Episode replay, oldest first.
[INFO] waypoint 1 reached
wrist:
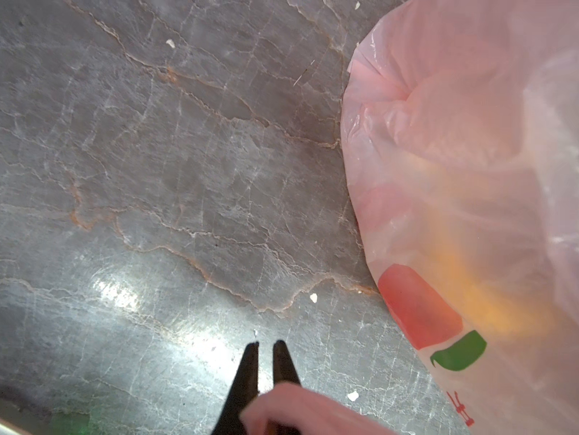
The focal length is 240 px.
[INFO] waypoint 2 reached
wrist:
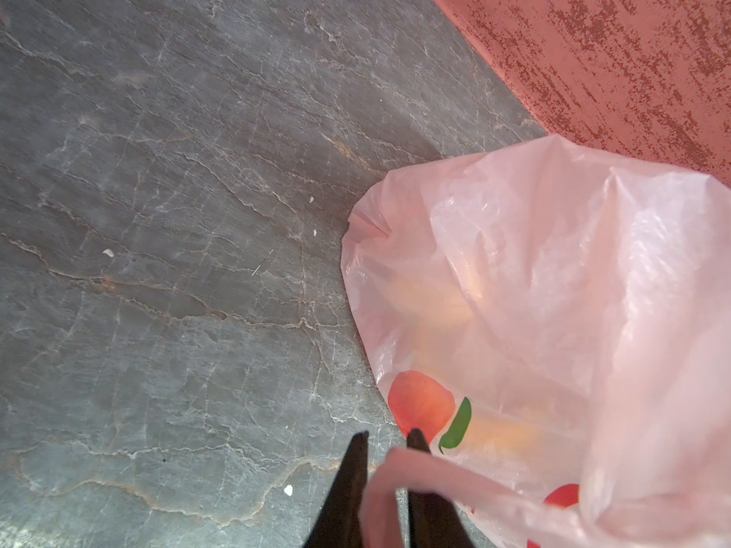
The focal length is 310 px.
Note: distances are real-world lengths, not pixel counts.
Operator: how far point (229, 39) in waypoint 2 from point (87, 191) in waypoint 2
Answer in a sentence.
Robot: Taking depth into account, point (229, 39) in waypoint 2 and point (87, 191) in waypoint 2 are 17.1 centimeters apart.
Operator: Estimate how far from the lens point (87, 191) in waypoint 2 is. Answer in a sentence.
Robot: Seen from the camera, point (87, 191) in waypoint 2 lies at a depth of 21.4 centimeters.
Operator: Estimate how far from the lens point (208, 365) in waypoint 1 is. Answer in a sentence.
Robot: The range from the camera to point (208, 365) in waypoint 1 is 16.0 centimeters.
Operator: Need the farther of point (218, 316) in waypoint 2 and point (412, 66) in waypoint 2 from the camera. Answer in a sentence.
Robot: Out of point (218, 316) in waypoint 2 and point (412, 66) in waypoint 2, the one further from the camera is point (412, 66) in waypoint 2.
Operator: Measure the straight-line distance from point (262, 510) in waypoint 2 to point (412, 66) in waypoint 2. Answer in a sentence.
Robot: Measured point to point, point (262, 510) in waypoint 2 and point (412, 66) in waypoint 2 are 44.3 centimeters apart.
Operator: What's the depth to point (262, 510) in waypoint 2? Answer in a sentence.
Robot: The image puts point (262, 510) in waypoint 2 at a depth of 21.2 centimeters.
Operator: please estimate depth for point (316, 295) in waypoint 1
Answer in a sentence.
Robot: Along the camera's viewing axis, point (316, 295) in waypoint 1 is 18.5 centimeters out.
